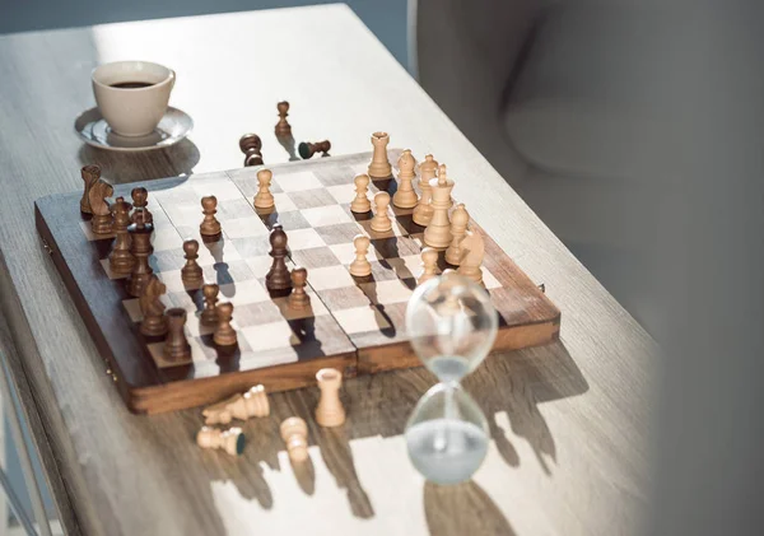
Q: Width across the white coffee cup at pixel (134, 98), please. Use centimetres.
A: roughly 8.3 cm
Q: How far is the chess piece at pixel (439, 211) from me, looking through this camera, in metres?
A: 1.554 m, roughly.
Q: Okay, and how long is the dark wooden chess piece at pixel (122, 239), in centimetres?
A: 7.1 cm.
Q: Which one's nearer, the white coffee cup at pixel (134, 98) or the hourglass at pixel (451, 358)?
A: The hourglass is in front.
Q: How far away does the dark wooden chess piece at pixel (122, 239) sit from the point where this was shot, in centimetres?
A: The depth is 149.3 cm.
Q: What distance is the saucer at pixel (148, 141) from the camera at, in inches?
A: Approximately 71.7 in.
